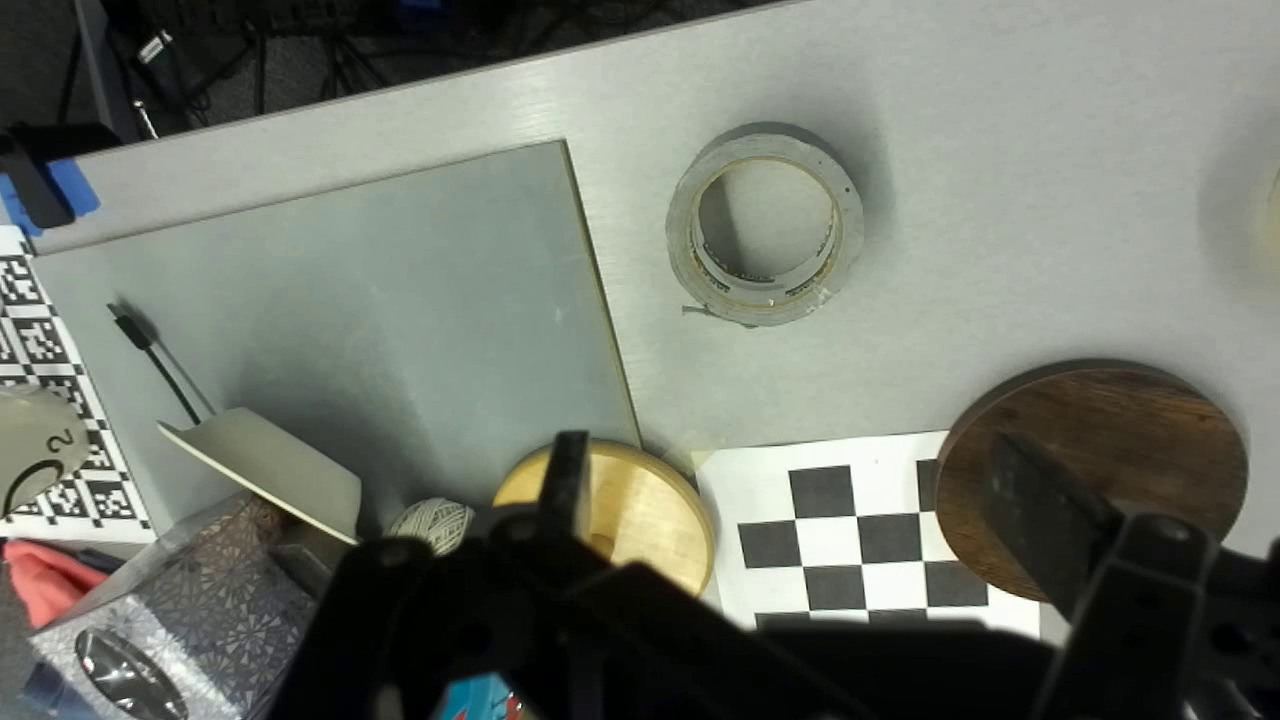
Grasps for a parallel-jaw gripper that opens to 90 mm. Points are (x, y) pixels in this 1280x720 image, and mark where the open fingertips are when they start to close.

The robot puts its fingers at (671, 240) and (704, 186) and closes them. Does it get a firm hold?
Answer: No

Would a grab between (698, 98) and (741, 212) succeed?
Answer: Yes

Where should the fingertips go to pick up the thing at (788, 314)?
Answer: [[655, 212], [719, 216]]

